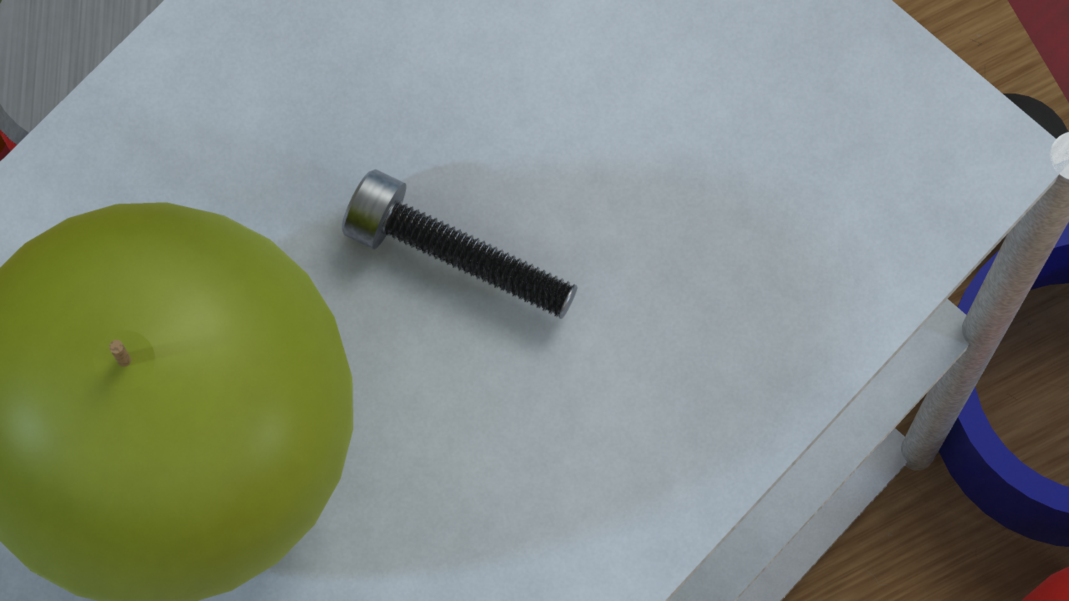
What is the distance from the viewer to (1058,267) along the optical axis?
0.917 metres

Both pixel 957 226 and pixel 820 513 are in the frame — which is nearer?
pixel 957 226

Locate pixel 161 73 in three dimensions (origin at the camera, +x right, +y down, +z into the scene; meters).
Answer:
(-0.079, -0.048, 0.640)

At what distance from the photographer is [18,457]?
0.552 m

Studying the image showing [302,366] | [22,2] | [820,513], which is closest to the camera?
[302,366]

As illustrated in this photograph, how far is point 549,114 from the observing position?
63.6cm

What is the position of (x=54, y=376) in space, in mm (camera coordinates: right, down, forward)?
(-88, 14, 550)

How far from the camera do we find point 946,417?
0.851 metres

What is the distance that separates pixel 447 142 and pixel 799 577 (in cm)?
31.3

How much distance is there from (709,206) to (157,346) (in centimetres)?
13.6

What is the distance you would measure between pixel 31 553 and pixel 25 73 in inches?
11.46

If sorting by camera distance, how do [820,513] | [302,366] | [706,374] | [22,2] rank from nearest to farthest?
[302,366]
[706,374]
[22,2]
[820,513]

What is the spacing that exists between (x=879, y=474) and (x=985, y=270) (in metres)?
0.073

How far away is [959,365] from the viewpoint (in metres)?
0.796

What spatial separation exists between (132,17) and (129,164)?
20.7 cm

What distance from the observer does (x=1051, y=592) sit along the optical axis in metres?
0.856

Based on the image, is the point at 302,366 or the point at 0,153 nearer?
the point at 302,366

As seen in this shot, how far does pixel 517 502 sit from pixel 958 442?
12.03 inches

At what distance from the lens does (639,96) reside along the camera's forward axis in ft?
2.090

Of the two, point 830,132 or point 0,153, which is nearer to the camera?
point 830,132

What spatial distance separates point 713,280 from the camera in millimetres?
627

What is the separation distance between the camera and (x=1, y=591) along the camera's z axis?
612mm

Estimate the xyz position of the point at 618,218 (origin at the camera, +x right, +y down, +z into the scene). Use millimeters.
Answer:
(18, -17, 630)
